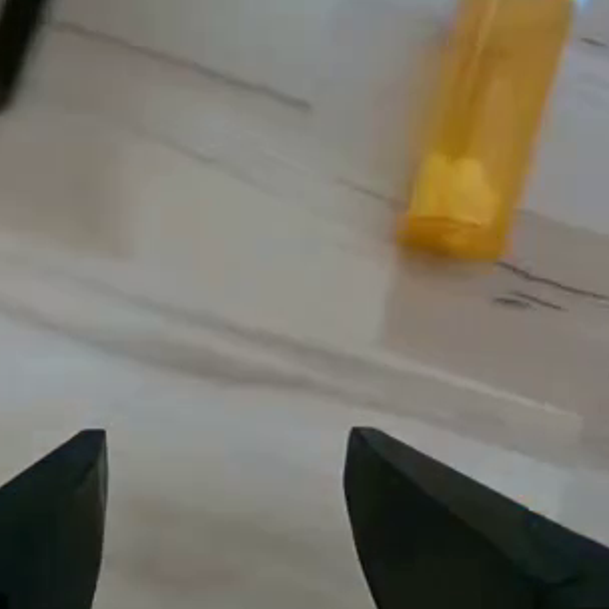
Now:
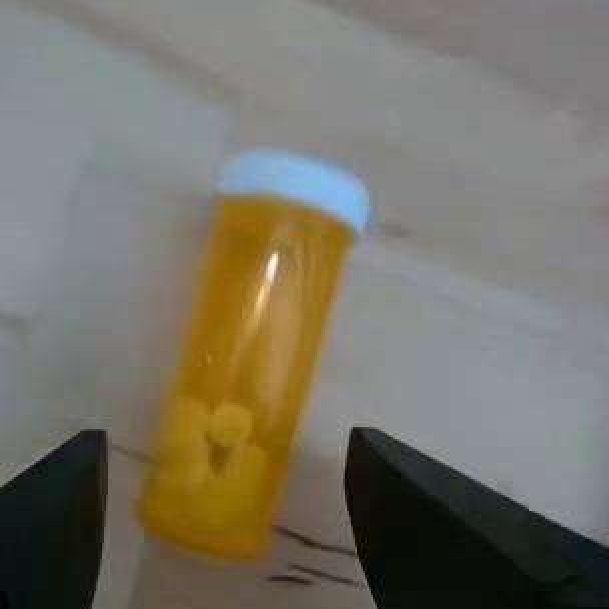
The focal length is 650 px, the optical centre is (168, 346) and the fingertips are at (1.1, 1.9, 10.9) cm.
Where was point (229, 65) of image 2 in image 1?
out of view
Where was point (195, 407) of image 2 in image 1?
[437, 160]
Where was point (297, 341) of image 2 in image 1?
[520, 112]
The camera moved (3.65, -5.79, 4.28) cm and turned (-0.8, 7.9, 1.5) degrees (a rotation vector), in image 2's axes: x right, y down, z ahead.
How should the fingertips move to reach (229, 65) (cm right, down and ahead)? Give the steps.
Same point in image 1: out of view, so can't triangulate
Estimated depth ≈ 12.4 cm
Right of the camera = (x - centre x) × depth / focal length = (229 - 168) × 12.4 / 650 = 1.2 cm
Down from the camera = (y - centre y) × depth / focal length = (65 - 346) × 12.4 / 650 = -5.4 cm
From the fingertips = (right, down, depth) - fingertips = (1.2, -5.4, 12.4) - (1.1, 1.9, 10.9) = (0.1, -7.3, 1.5) cm
Between the fingers? no
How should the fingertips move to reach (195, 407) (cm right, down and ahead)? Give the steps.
Same point in image 1: (437, 160)
Lens distortion: small
Corrected for the turn = (437, 160) rotated by (0.8, -7.9, -1.5) degrees = (333, 153)
Shift in y = 153 - 407 = -254 px
Pixels from centre = 153 - 346 = -193 px
Depth = (focal length × move down - pixels from centre × move ahead) / shift = (650 × (-5.79) - (-193) × 4.28) / (-254) = (-3763.5 - (-826.04)) / (-254) = -2937.46 / (-254) = 11.6 cm
Right of the camera = (x - centre x) × depth / focal length = (195 - 168) × 11.6 / 650 = 0.5 cm
Down from the camera = (y - centre y) × depth / focal length = (407 - 346) × 11.6 / 650 = 1.1 cm
From the fingertips = (right, down, depth) - fingertips = (0.5, 1.1, 11.6) - (1.1, 1.9, 10.9) = (-0.6, -0.8, 0.7) cm
Between the fingers? maybe
